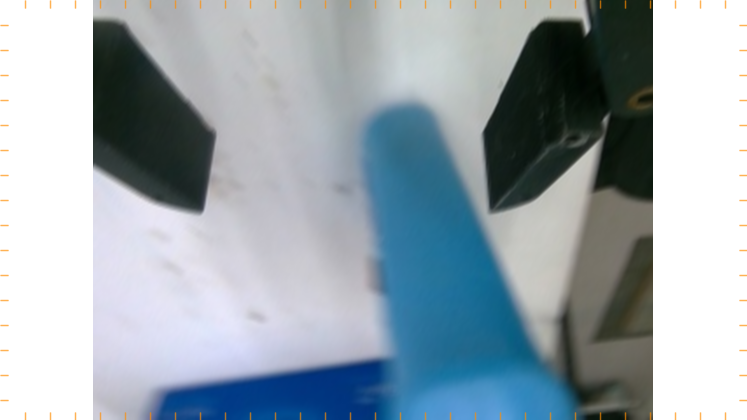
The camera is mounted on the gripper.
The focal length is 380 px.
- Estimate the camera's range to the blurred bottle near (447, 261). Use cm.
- Approximately 11.6 centimeters
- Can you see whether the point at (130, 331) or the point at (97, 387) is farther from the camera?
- The point at (97, 387)
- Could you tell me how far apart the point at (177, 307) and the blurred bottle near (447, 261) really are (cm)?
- Approximately 25.9 centimeters
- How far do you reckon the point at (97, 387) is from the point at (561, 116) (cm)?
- Approximately 45.2 centimeters
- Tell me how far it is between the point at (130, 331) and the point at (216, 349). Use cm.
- Approximately 6.8 centimeters
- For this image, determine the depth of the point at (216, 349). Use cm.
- Approximately 33.4 centimeters
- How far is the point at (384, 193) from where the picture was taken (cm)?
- Approximately 15.4 centimeters
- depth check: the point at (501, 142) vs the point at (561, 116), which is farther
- The point at (501, 142)
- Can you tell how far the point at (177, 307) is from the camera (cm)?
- Approximately 29.8 centimeters
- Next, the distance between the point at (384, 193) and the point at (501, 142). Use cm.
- Approximately 7.1 centimeters
